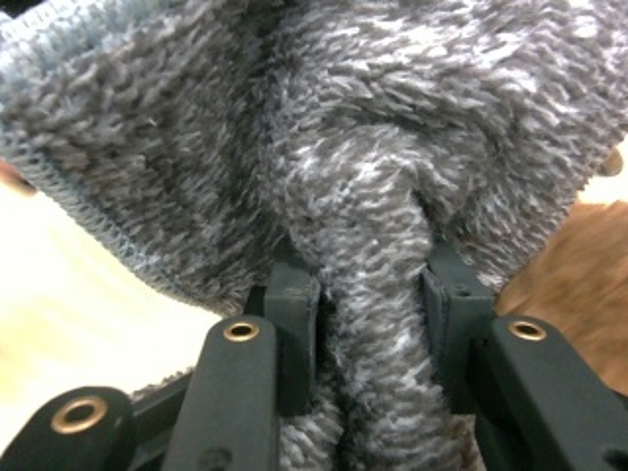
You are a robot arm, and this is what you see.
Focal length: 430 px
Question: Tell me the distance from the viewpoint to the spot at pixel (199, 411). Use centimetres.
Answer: 5

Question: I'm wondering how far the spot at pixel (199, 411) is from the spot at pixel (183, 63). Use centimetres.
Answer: 5

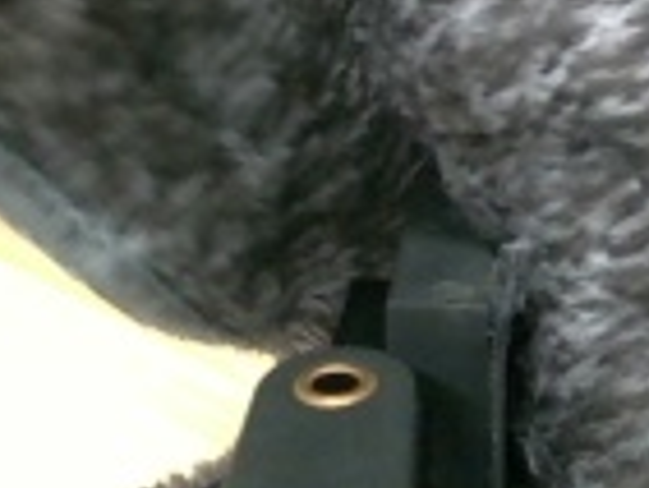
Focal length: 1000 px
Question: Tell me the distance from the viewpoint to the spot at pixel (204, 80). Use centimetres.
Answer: 9

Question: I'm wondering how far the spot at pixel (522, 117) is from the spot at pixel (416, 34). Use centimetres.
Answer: 1

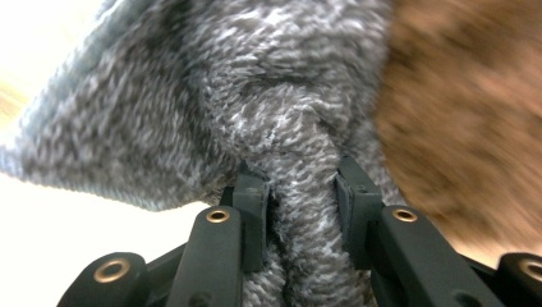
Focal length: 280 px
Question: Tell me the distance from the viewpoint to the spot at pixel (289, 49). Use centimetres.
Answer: 7

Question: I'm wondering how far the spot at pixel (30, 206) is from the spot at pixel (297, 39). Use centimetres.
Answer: 20

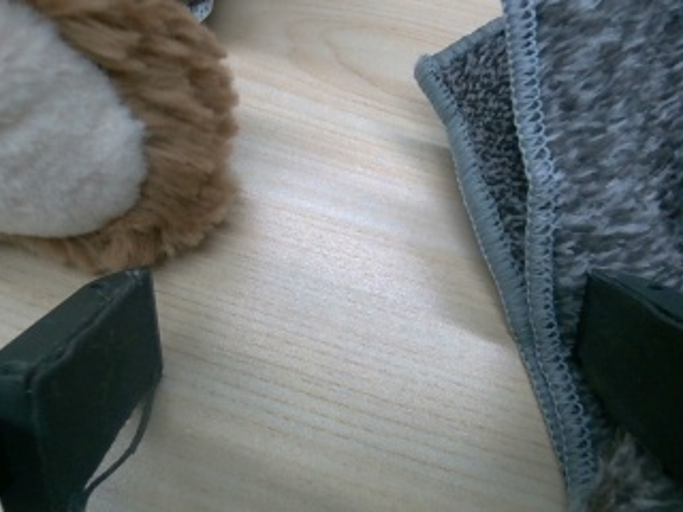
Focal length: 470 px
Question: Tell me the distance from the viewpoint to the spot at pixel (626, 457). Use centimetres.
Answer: 8

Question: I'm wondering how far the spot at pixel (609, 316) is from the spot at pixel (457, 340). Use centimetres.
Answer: 3

